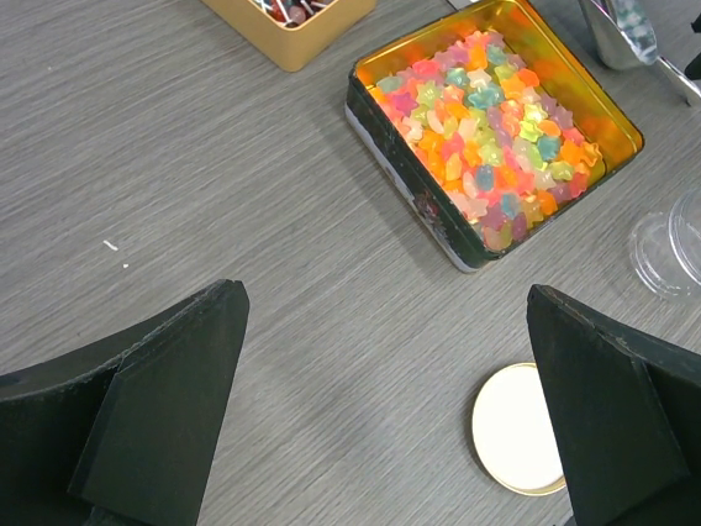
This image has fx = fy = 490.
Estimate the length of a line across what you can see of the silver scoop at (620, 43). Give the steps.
Physical span ≈ 5.5 cm
Edge pixels: (601, 57), (649, 23)
Span in the image = √((649 - 601)² + (57 - 23)²) = 59 px
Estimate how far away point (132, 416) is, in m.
0.08
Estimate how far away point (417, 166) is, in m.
0.33
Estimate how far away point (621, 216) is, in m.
0.41
